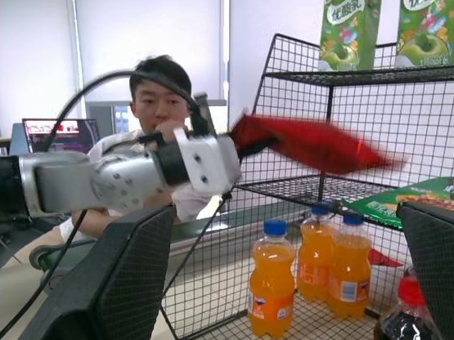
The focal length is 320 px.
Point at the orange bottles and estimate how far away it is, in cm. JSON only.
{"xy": [271, 282], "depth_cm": 41.3}
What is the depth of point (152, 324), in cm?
8.0
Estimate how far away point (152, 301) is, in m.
0.080
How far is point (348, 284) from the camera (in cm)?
46.3
